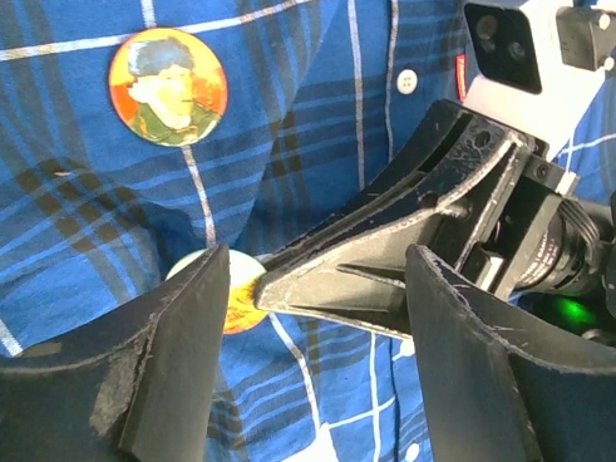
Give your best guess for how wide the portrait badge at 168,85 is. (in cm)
4.3
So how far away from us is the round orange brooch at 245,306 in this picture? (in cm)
19.4
